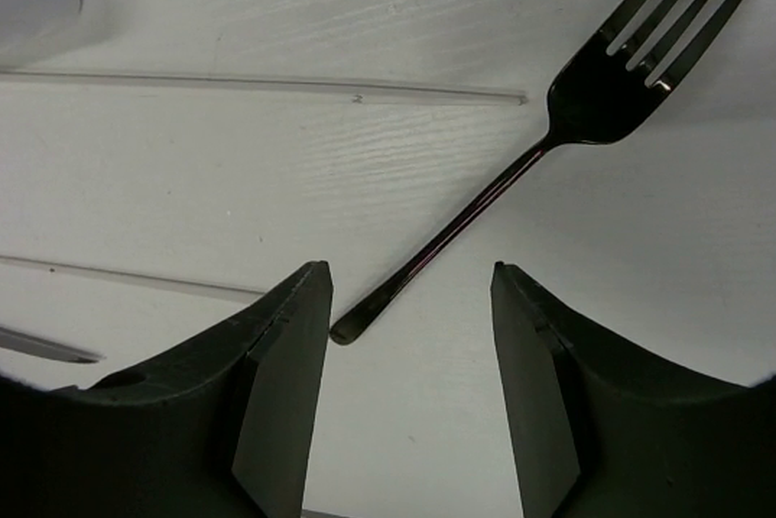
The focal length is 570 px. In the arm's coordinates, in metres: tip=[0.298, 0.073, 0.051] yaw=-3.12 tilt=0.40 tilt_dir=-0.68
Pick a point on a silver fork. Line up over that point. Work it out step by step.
Silver fork: pixel (601, 100)
Spot straight below the gripper: (456, 178)
Error right in the picture ~ 0.041 m
Error up in the picture ~ 0.042 m
Picture right, in the arm's axes = (cos(yaw), sin(yaw)) = (cos(-3.12), sin(-3.12)) = (-1.000, -0.022)
Picture up, in the arm's axes = (-sin(yaw), cos(yaw)) = (0.022, -1.000)
Move = error right * picture right + error up * picture up = 0.041 * (-1.000, -0.022) + 0.042 * (0.022, -1.000) = (-0.040, -0.043) m
Goal = tip + move = (0.298, 0.073) + (-0.040, -0.043) = (0.258, 0.030) m
Distance to move = sqrt((-0.040)**2 + (-0.043)**2) = 0.059 m
Lined up already (within 0.02 m)? 0.059 >= 0.02, so no
